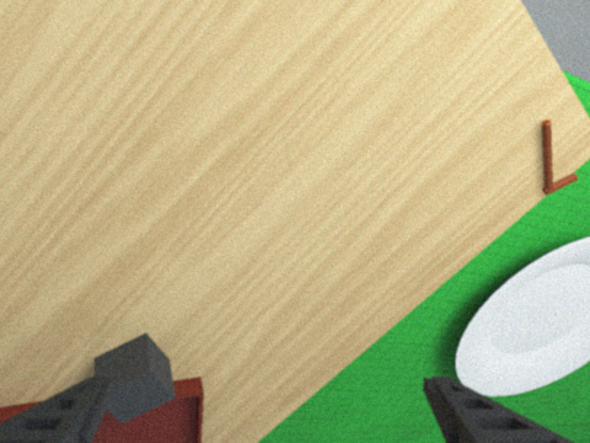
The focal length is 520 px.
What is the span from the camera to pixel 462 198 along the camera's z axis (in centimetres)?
29.7

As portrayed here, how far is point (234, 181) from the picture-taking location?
0.799ft

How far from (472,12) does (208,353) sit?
226 mm

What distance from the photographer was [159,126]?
21.7 cm

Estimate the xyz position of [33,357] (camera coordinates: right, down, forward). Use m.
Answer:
(-0.137, 0.071, 0.267)

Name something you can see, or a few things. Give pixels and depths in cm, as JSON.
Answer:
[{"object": "hex key", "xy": [548, 163], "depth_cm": 29.5}, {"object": "block", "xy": [137, 377], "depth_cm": 26.1}, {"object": "plate", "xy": [557, 314], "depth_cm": 39.1}]

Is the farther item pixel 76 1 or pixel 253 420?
pixel 253 420

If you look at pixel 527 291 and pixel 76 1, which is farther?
pixel 527 291

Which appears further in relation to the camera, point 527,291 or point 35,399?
point 527,291

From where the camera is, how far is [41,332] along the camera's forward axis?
26.0 cm

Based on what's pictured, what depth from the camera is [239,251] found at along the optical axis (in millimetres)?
269

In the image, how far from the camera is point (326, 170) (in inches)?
10.09

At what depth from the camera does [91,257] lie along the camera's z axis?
0.243 meters

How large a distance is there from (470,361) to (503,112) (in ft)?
0.618

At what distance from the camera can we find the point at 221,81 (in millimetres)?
214

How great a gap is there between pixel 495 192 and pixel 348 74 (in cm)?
12.5

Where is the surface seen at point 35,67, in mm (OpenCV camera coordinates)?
(-96, -57, 189)

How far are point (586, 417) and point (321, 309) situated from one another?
0.373 m
